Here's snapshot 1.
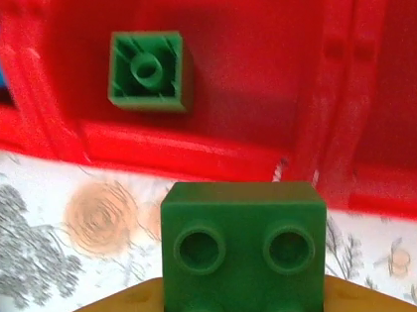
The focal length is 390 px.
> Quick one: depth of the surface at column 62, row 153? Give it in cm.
18.8 centimeters
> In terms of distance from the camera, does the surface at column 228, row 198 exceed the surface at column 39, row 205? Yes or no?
No
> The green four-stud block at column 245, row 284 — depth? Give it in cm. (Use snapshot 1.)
7.5 centimeters
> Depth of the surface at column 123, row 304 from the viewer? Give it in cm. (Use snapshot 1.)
7.8 centimeters
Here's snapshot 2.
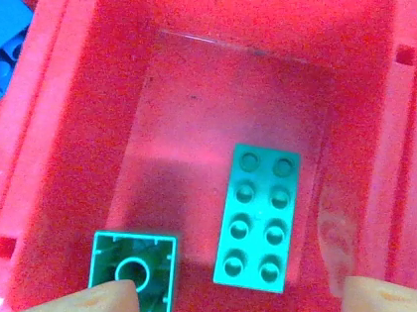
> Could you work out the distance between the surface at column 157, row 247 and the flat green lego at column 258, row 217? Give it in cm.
4.7 centimeters
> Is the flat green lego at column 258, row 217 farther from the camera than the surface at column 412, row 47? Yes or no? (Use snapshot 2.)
Yes
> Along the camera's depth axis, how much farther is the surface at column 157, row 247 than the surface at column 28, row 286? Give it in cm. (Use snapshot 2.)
3.1 centimeters
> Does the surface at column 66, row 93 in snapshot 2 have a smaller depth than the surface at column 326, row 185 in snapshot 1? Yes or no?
Yes
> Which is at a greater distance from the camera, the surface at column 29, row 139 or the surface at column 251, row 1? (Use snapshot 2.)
The surface at column 251, row 1
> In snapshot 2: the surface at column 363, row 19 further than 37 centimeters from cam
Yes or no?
No
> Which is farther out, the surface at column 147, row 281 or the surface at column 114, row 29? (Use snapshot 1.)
The surface at column 114, row 29
